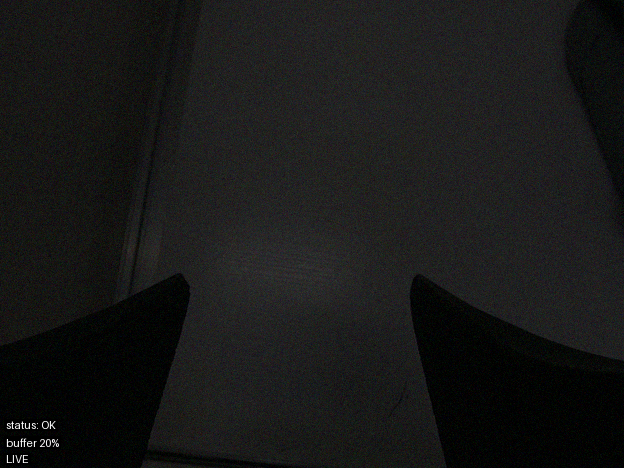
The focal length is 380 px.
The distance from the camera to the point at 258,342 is 15 inches.
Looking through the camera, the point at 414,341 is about 15 inches away.
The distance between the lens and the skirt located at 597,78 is 17 inches.
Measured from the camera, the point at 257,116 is 17 inches away.
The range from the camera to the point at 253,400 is 15 inches.
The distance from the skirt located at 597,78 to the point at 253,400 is 20 inches.
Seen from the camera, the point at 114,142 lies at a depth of 17 inches.
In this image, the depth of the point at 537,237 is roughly 16 inches.
